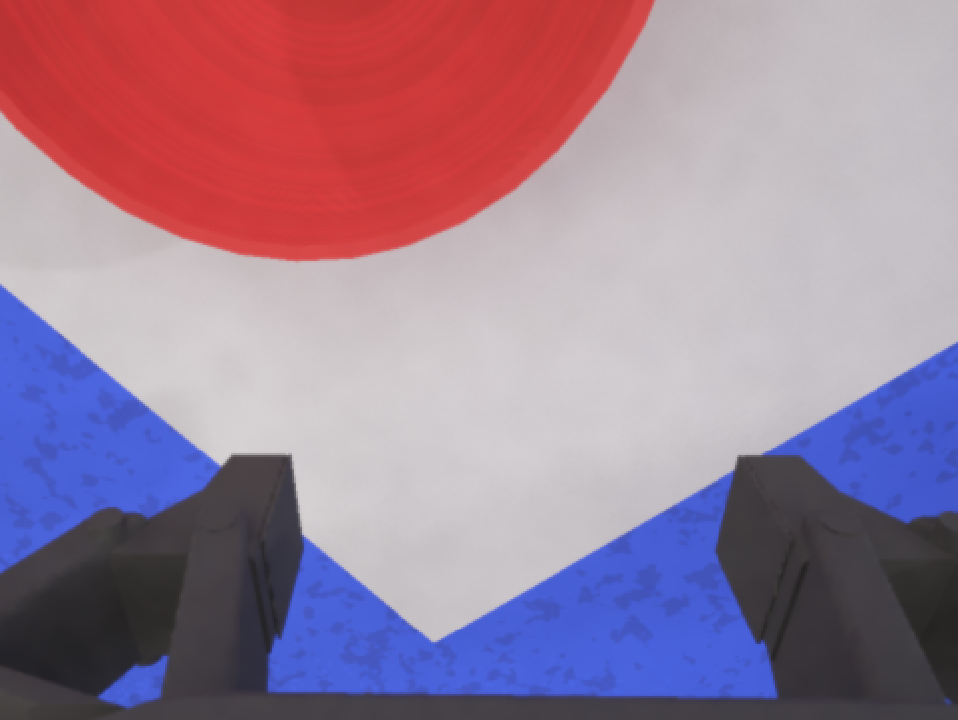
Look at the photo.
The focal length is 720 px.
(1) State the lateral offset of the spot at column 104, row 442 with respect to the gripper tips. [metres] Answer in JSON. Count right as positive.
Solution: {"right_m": -0.116}
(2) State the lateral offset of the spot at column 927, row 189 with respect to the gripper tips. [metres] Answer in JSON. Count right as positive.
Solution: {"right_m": 0.106}
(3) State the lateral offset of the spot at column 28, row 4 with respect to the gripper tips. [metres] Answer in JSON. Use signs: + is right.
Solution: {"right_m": -0.089}
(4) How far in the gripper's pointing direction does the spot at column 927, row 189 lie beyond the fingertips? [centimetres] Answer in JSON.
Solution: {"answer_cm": 8.7}
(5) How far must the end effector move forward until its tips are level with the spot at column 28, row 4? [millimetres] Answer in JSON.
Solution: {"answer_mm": 58}
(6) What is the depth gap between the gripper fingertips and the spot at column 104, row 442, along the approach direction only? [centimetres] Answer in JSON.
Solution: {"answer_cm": 9.0}
